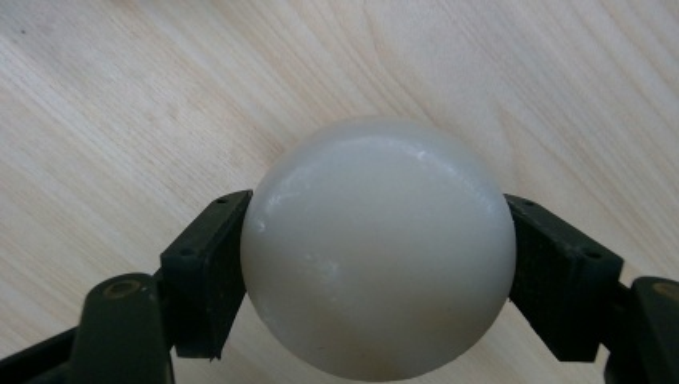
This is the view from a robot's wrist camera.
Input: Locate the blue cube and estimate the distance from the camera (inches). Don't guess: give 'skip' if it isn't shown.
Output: skip
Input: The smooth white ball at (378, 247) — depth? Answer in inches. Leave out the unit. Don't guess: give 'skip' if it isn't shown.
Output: 3.0
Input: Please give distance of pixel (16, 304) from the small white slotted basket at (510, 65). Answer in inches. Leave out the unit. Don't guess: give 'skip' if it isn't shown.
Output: skip
